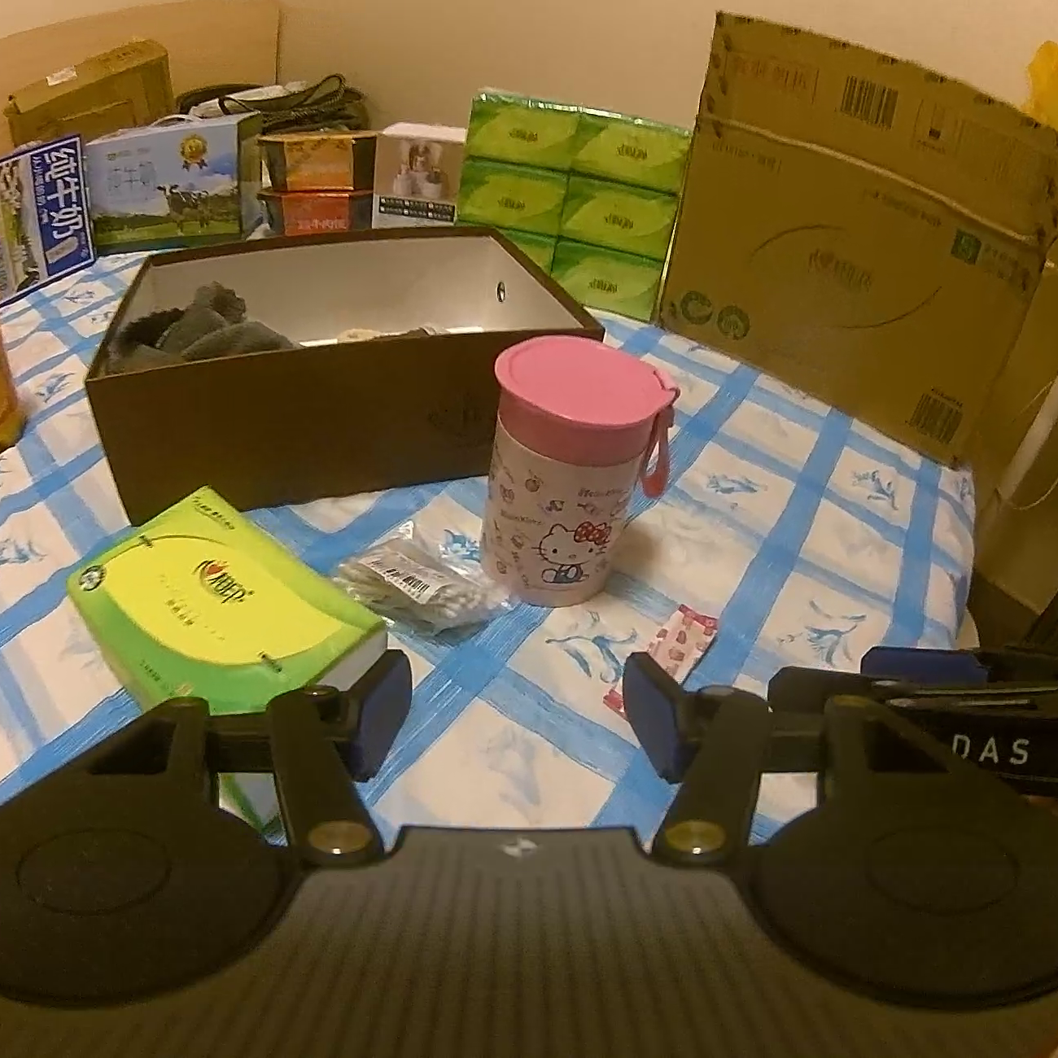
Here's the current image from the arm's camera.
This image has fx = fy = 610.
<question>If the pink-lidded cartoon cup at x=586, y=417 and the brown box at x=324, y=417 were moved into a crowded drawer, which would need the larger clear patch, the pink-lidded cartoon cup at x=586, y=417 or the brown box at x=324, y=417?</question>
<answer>The brown box.</answer>
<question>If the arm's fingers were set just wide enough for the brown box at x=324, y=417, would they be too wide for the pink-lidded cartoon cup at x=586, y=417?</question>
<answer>Yes.</answer>
